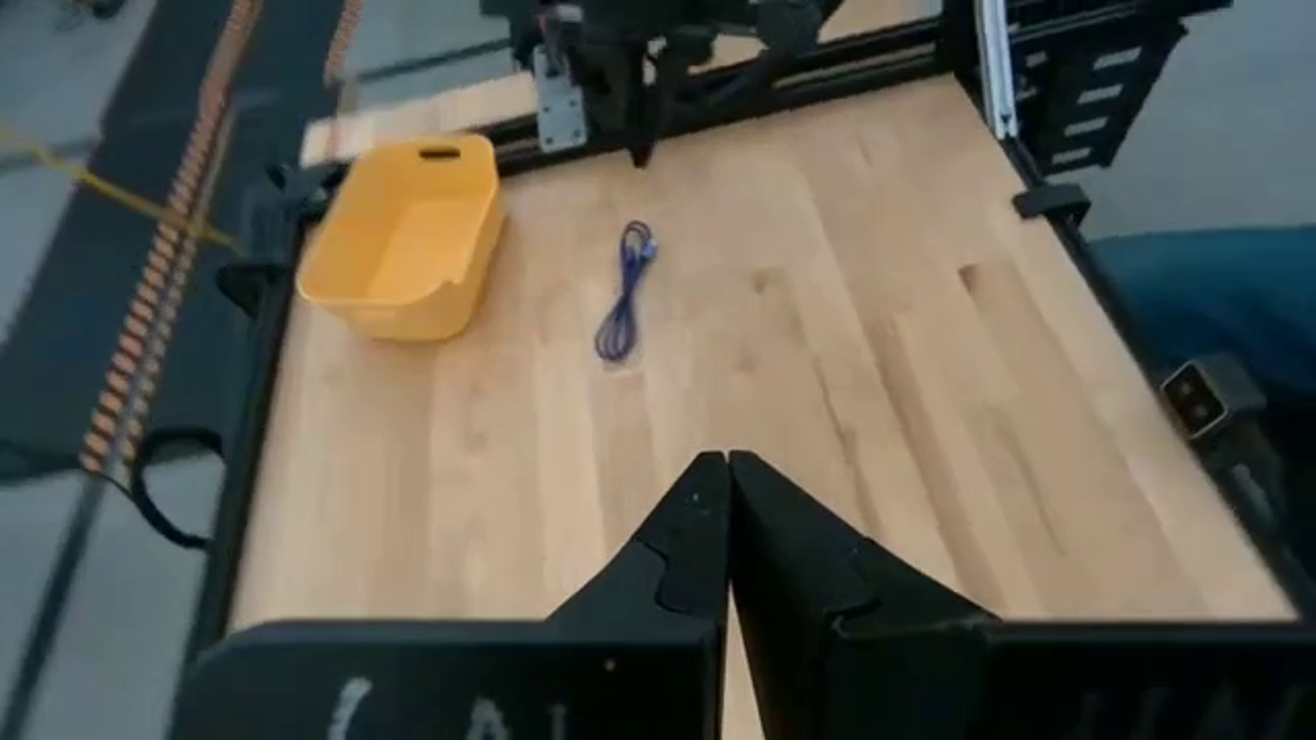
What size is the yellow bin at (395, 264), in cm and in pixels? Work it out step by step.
Real span: about 21.4 cm
Edges: (364, 333), (462, 136)
Span in pixels = sqrt((462 - 364)^2 + (333 - 136)^2) = 220 px
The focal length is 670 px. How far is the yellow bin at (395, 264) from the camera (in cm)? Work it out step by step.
Depth = focal length * real span / span in pixels = 670 * 21.4 / 220 = 65.2 cm
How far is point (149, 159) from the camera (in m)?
2.289
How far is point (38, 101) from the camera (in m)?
2.610
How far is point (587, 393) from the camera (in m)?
0.559
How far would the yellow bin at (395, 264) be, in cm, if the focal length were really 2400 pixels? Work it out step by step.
Depth = focal length * real span / span in pixels = 2400 * 21.4 / 220 = 233.5 cm
